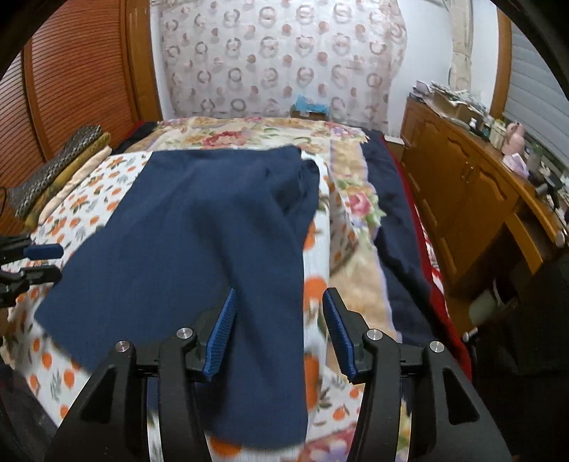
- camera-nearest of the surface at column 339, row 208 and the surface at column 173, row 312: the surface at column 173, row 312
- the surface at column 324, row 50 camera depth: 1360 millimeters
- the surface at column 235, row 251 z distance from camera: 152 millimeters
- deeper object, the surface at column 248, row 129 vs the surface at column 344, row 115: the surface at column 344, row 115
- Distance (the surface at column 173, row 312, the surface at column 324, row 50): 2124 millimeters
- viewer distance to the surface at column 463, row 210: 885 millimeters
- d(the surface at column 463, row 210, the surface at column 235, row 251): 1291 millimeters
